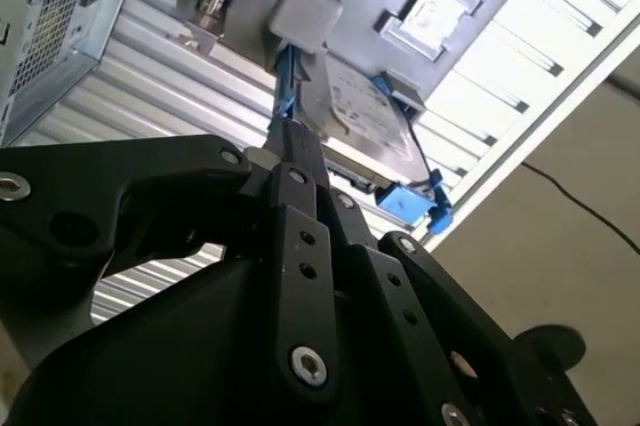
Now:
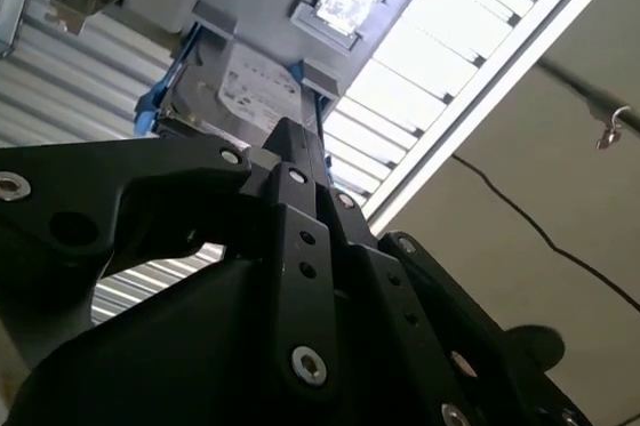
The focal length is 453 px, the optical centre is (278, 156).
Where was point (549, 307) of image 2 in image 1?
[570, 307]
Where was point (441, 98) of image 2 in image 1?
[515, 107]
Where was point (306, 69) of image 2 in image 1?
[392, 81]
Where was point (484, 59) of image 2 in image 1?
[561, 68]
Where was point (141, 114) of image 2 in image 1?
hidden
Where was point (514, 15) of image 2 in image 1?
[595, 25]
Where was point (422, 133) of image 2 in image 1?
[494, 141]
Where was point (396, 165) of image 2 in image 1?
[466, 172]
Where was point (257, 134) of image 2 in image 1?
[375, 148]
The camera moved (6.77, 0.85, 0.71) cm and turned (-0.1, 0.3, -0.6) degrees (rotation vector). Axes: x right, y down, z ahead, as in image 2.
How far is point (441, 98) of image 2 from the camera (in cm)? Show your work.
In image 1: (515, 107)
Lens distortion: small
With the camera's turn undone = (515, 107) rotated by (0.1, -0.3, 0.6) degrees = (513, 109)
Parallax in x = 513 - 441 = 72 px
Pixels from centre = 513 - 278 = 235 px
Depth = (focal length · move right - pixels from centre · move ahead) / parallax = (453 · 6.77 - 235 · 0.71) / 72 = (3066.81 - 166.85) / 72 = 2899.96 / 72 = 40.3 cm
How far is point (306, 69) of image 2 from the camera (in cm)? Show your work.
In image 1: (392, 81)
Lens distortion: small
With the camera's turn undone = (392, 81) rotated by (0.1, -0.3, 0.6) degrees = (390, 81)
Parallax in x = 390 - 306 = 84 px
Pixels from centre = 390 - 278 = 112 px
Depth = (focal length · move right - pixels from centre · move ahead) / parallax = (453 · 6.77 - 112 · 0.71) / 84 = (3066.81 - 79.52) / 84 = 2987.29 / 84 = 35.6 cm
